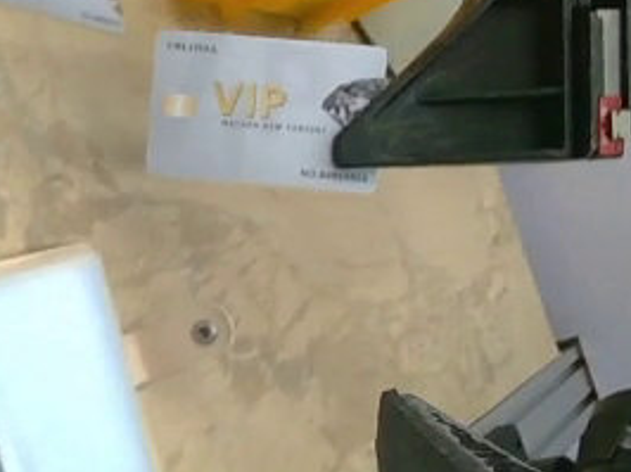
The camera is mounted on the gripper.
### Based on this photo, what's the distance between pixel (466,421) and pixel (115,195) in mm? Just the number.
321

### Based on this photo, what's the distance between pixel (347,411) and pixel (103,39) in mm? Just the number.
235

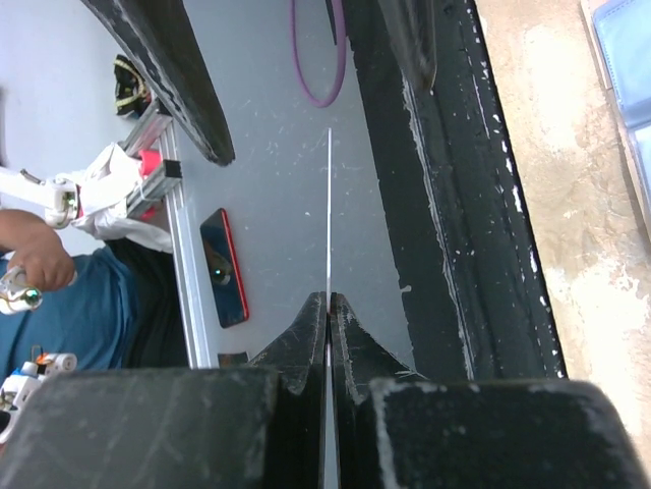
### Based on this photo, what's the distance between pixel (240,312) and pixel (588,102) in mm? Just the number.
435

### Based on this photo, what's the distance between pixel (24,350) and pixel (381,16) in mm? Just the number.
917

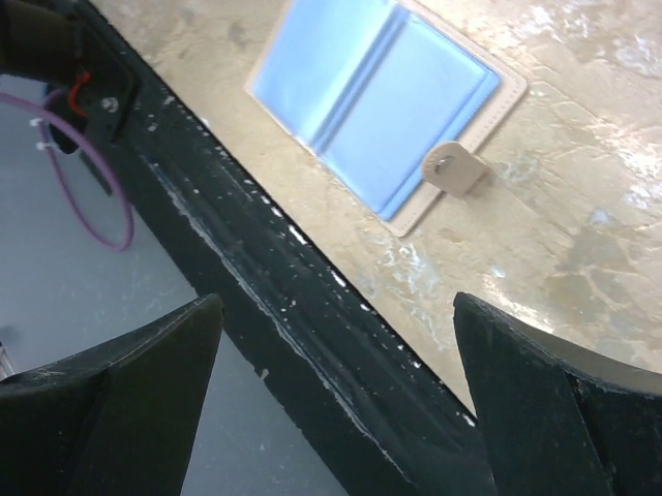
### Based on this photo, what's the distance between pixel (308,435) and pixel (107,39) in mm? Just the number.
383

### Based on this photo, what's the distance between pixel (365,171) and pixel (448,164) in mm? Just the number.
67

